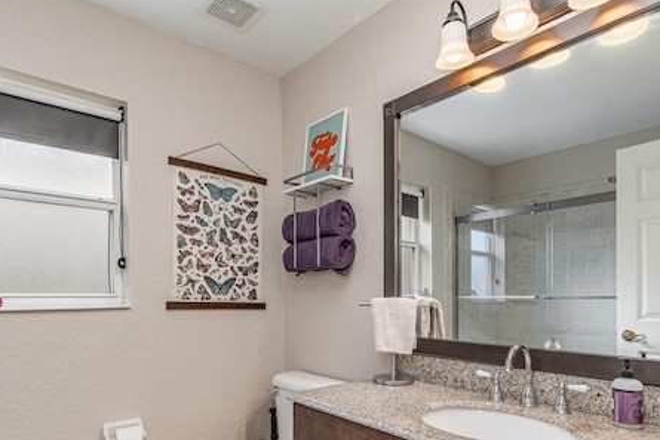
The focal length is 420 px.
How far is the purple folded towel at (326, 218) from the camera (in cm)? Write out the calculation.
Endpoints: (281, 227), (355, 217)
Real span ≈ 35.5 cm
Apparent span = √((355 − 281)² + (227 − 217)²) = 75 px
Depth = focal length × real span ÷ apparent span = 420 × 35.5 ÷ 75 = 198.8 cm
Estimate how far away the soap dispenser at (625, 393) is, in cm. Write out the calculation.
Endpoints: (628, 359), (627, 427)
Real span ≈ 17.5 cm
Apparent span = √((628 − 627)² + (427 − 359)²) = 68 px
Depth = focal length × real span ÷ apparent span = 420 × 17.5 ÷ 68 = 108.1 cm
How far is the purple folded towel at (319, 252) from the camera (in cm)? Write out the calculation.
Endpoints: (282, 255), (355, 254)
Real span ≈ 35.0 cm
Apparent span = √((355 − 282)² + (255 − 254)²) = 73 px
Depth = focal length × real span ÷ apparent span = 420 × 35.0 ÷ 73 = 201.4 cm
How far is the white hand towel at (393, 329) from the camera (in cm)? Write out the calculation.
Endpoints: (393, 297), (393, 354)
Real span ≈ 22.9 cm
Apparent span = 354 − 297 = 57 px
Depth = focal length × real span ÷ apparent span = 420 × 22.9 ÷ 57 = 168.7 cm
